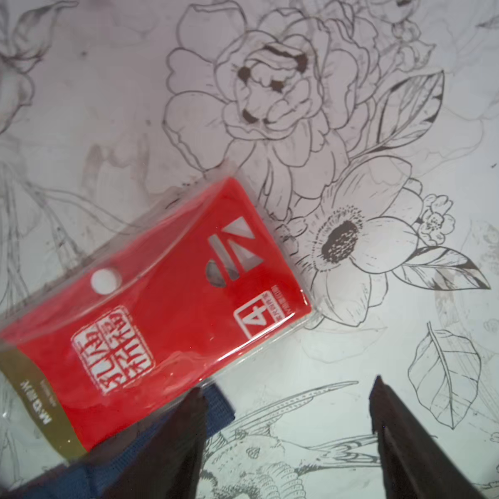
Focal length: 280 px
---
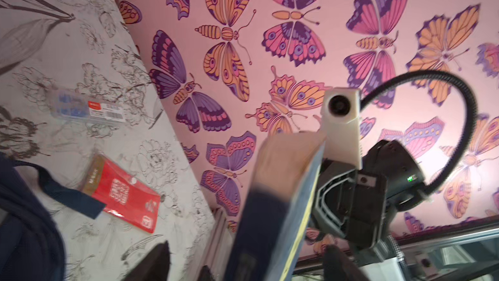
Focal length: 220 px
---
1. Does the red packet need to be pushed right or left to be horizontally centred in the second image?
right
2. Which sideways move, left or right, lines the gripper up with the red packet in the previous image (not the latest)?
left
